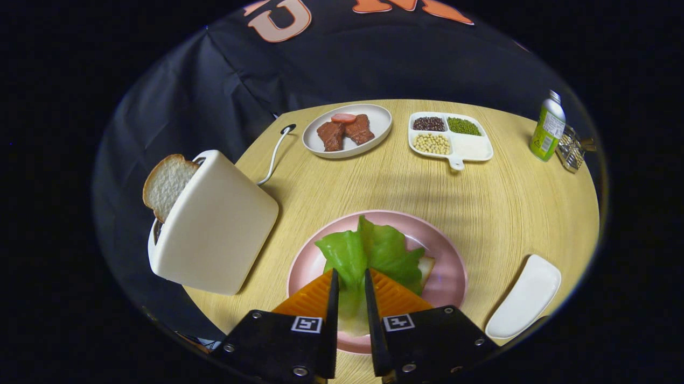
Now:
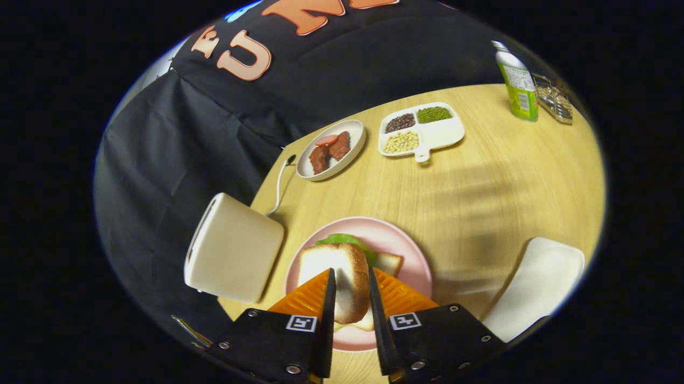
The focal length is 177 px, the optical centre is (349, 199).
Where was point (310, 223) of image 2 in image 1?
[316, 206]
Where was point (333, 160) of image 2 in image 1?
[348, 140]
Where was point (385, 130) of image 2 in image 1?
[414, 126]
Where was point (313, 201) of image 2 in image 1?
[320, 181]
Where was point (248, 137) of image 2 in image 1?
[243, 97]
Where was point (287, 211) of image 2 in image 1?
[283, 185]
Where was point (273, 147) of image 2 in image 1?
[266, 113]
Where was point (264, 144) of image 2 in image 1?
[256, 108]
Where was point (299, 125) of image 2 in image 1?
[299, 97]
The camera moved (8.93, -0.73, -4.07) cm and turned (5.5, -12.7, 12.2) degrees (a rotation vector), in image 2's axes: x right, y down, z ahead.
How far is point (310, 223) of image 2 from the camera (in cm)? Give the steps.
Same point in image 1: (316, 206)
Lens distortion: small
Without the rotation = (316, 206) rotated by (-5.5, 12.7, -12.2) degrees = (359, 225)
Shift in x = 359 - 310 = 49 px
Pixels from centre = 359 - 349 = 10 px
Depth = (focal length × move right - pixels from centre × move ahead) / shift = (177 × 8.93 - 10 × (-4.07)) / 49 = (1580.61 - (-40.7)) / 49 = 1621.31 / 49 = 33.1 cm
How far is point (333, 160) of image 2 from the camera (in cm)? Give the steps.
Same point in image 1: (348, 140)
Lens distortion: too large to triangulate
Depth ≈ 40.4 cm
